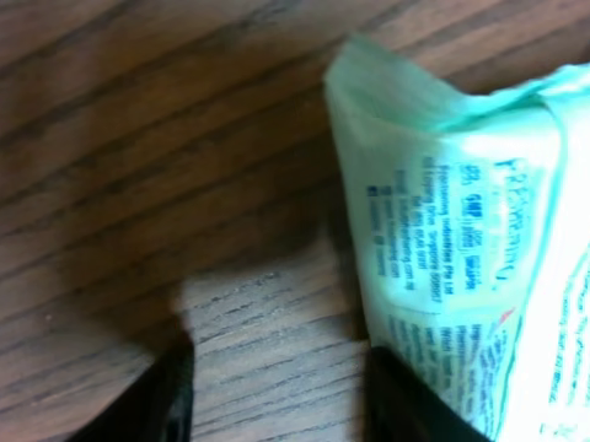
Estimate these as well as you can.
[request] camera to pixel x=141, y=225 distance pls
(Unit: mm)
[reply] About 83 millimetres.
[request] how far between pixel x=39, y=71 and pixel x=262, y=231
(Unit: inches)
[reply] About 2.0 inches.
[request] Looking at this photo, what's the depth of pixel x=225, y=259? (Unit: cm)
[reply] About 8.9 centimetres.
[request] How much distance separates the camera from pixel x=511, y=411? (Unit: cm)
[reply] About 11.0 centimetres.
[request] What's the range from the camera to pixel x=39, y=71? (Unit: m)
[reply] About 0.070 metres.
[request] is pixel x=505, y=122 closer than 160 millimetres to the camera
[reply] Yes.
